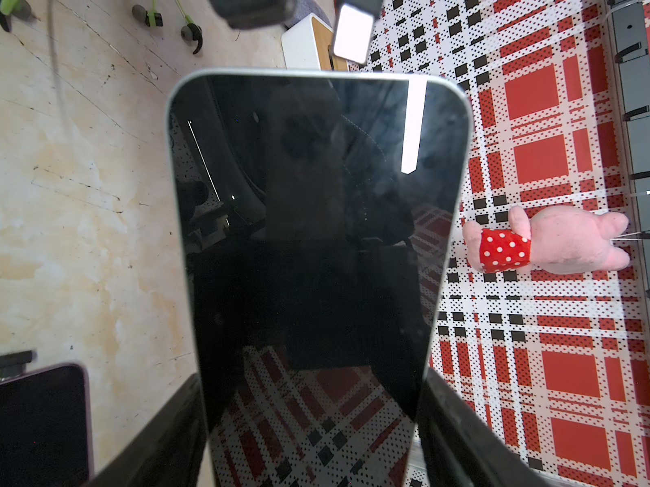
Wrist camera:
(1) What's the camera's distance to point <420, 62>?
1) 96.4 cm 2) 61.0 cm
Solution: 2)
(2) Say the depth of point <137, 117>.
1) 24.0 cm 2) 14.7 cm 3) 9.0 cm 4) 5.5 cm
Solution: 1)
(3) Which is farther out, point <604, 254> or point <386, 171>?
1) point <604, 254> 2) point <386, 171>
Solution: 1)
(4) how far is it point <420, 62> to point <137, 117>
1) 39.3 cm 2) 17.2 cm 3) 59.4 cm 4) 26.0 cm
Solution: 3)
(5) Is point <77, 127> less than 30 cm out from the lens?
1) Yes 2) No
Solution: 1)
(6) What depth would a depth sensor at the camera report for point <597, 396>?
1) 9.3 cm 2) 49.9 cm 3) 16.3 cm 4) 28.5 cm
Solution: 2)
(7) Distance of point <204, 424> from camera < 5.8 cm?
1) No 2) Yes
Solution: 1)
